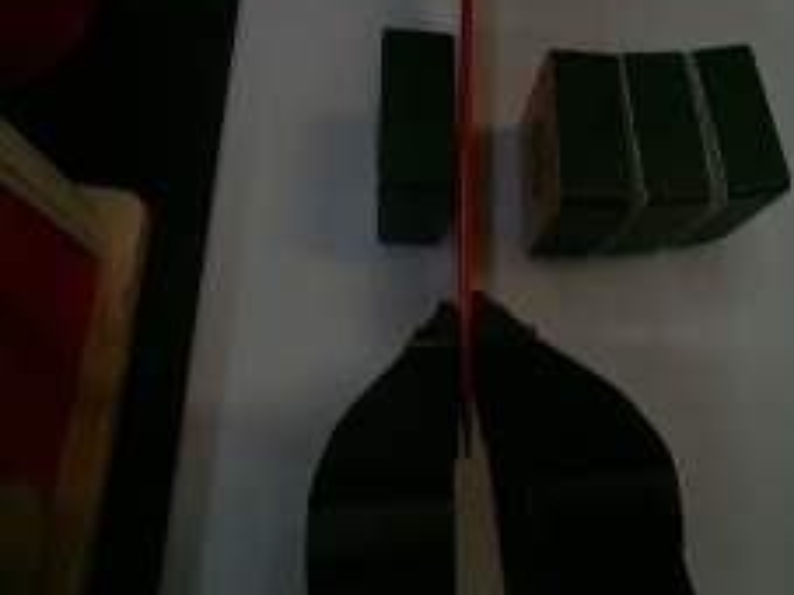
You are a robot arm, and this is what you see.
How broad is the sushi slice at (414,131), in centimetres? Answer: About 1.8 centimetres, judging by the image.
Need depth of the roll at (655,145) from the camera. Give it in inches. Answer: Around 5.2 inches.
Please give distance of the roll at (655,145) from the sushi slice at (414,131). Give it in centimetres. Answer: Around 5.9 centimetres.
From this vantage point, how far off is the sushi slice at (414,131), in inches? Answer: The sushi slice at (414,131) sits about 5.1 inches away.
